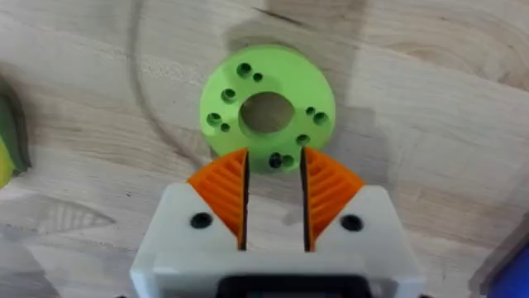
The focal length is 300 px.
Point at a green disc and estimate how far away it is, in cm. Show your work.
Position in the image: (269, 69)
Edges: (214, 151), (316, 68)
Size in pixels = sqrt((316 - 214)^2 + (151 - 68)^2) = 132 px
Physical size ≈ 8.6 cm
Distance = focal length * physical size / size in pixels = 300 * 8.6 / 132 = 19.5 cm
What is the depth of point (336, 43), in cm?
19.6
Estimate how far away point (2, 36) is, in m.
0.19
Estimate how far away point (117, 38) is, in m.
0.19
